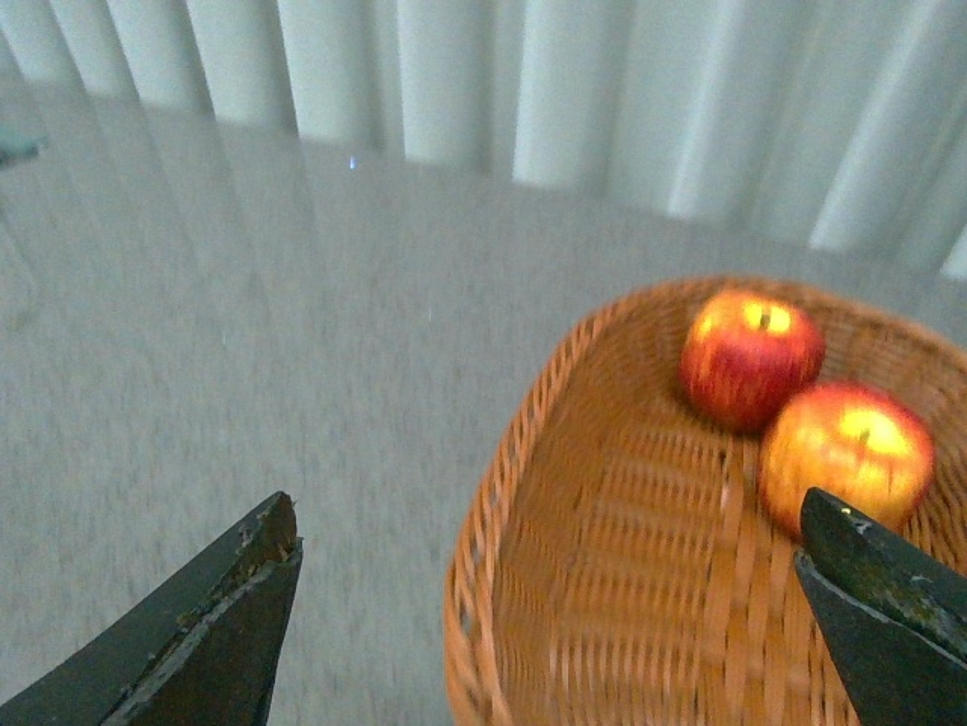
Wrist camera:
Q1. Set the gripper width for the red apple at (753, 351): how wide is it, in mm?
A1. Maybe 61 mm.

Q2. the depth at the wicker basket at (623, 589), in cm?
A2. The wicker basket at (623, 589) sits about 26.9 cm away.

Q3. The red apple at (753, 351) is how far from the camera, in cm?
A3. That's 29.5 cm.

